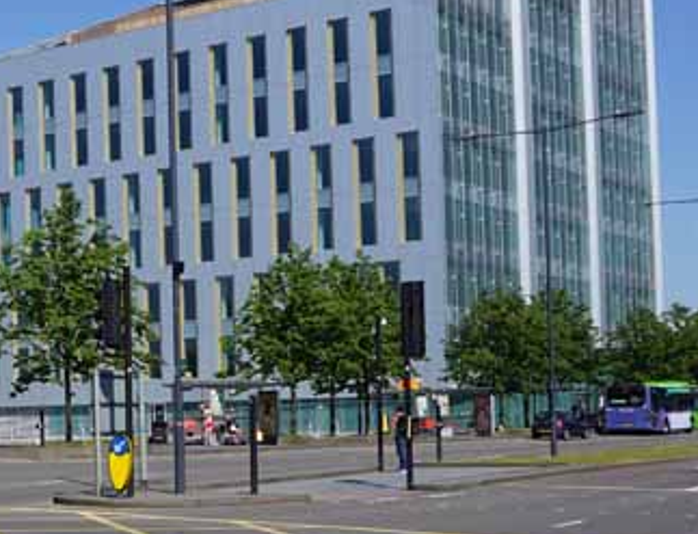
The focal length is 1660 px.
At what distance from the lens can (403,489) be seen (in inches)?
1318

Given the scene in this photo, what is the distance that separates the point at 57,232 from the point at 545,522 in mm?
36750

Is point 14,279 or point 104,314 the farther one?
point 14,279

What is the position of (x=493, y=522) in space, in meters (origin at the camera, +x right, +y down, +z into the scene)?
(2.16, 3.83, 25.11)

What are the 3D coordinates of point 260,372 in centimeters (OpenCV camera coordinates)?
(-398, 476, 7426)

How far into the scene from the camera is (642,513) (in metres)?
26.7

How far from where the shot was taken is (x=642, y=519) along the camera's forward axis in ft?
82.9

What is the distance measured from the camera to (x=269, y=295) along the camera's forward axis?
7439 centimetres

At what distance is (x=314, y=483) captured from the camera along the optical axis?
3582cm

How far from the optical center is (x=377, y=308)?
7028 centimetres

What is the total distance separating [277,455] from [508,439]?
2208 centimetres

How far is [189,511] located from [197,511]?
147 millimetres

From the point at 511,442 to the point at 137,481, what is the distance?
120 ft

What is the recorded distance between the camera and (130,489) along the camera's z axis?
30.0 m

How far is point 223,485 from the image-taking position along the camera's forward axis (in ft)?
113

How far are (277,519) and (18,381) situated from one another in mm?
34775

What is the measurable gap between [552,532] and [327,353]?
49.8 m

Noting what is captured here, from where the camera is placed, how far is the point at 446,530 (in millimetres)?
23429

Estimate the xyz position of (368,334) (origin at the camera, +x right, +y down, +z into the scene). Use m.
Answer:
(0.83, 2.93, 72.79)
